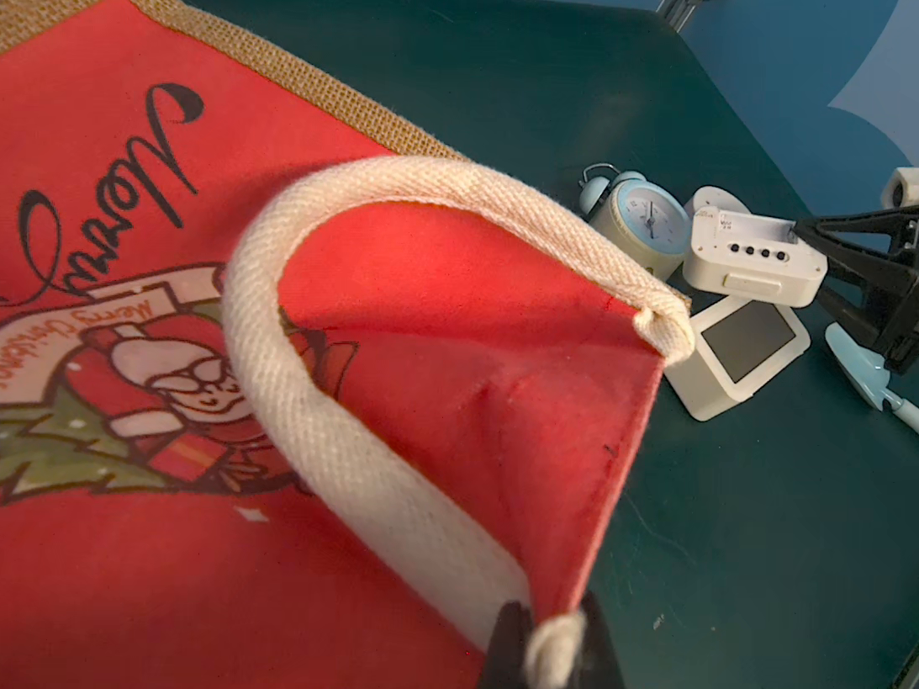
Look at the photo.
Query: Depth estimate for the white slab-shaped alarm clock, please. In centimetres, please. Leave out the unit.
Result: 38.1
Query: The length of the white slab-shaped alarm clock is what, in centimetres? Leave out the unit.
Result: 9.0
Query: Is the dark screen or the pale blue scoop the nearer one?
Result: dark screen
